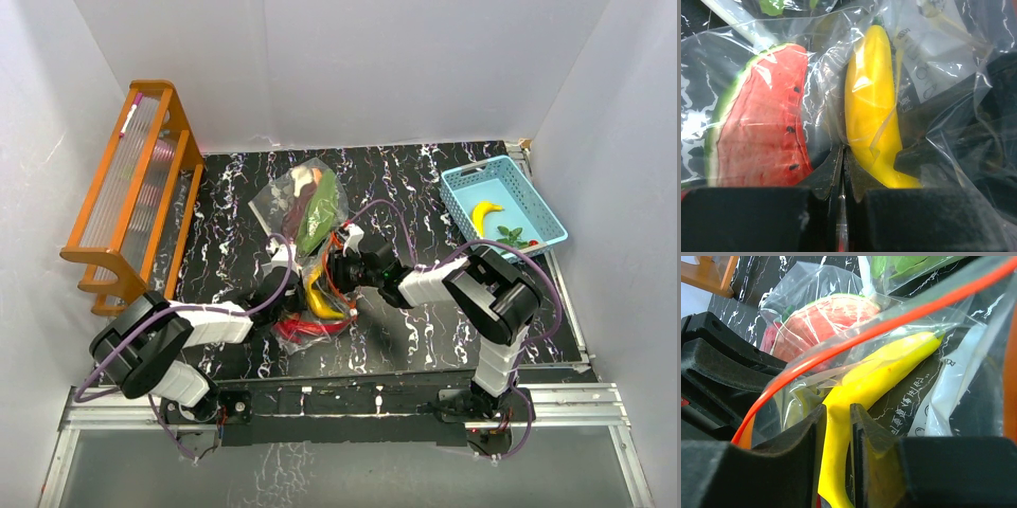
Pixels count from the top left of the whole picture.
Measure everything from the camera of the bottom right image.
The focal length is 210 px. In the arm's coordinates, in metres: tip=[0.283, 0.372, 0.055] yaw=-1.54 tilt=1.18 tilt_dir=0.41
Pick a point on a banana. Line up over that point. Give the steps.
Banana: pixel (891, 361)
Going straight down, the gripper lands at: (868, 408)
Offset right in the image: about 0.035 m
Offset up in the image: about 0.032 m
Image right, in the arm's axes = (cos(yaw), sin(yaw)) = (cos(-1.54), sin(-1.54)) = (0.031, -1.000)
Image up, in the arm's axes = (-sin(yaw), cos(yaw)) = (1.000, 0.031)
Move = offset right * image right + offset up * image up = 0.035 * (0.031, -1.000) + 0.032 * (1.000, 0.031) = (0.033, -0.034) m
Goal = tip + move = (0.283, 0.372) + (0.033, -0.034) = (0.316, 0.338) m
Length of the move = sqrt(0.033^2 + (-0.034)^2) = 0.047 m
Lined up before the move (within 0.02 m)? 0.047 >= 0.02, so no
